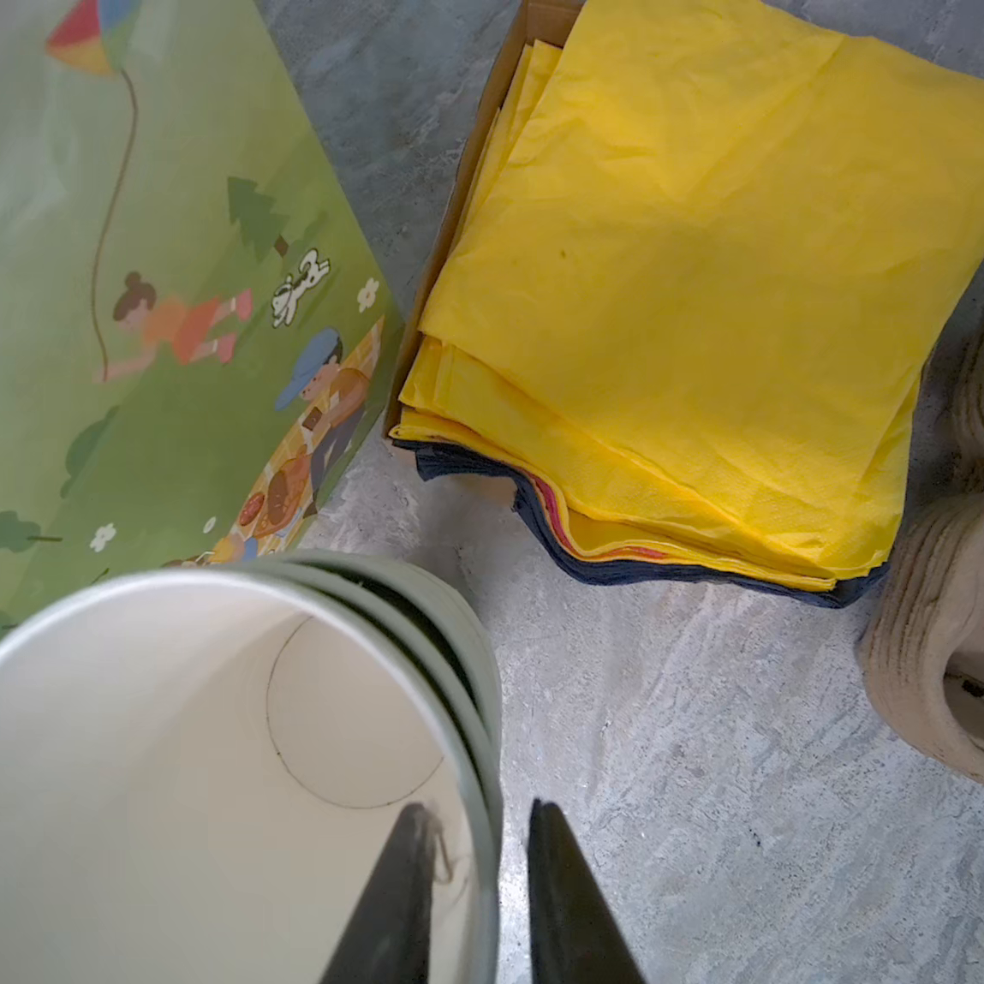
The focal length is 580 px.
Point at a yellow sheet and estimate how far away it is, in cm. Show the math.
Position in the image: (731, 226)
Edges: (493, 183), (927, 352)
Size in the image = sqrt((927 - 493)**2 + (352 - 183)**2) = 466 px
Actual size ~ 19.8 cm
Distance from the camera = focal length * actual size / size in the image = 580 * 19.8 / 466 = 24.6 cm
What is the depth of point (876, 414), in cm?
24.4
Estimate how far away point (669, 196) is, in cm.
26.4
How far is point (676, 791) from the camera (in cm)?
29.0
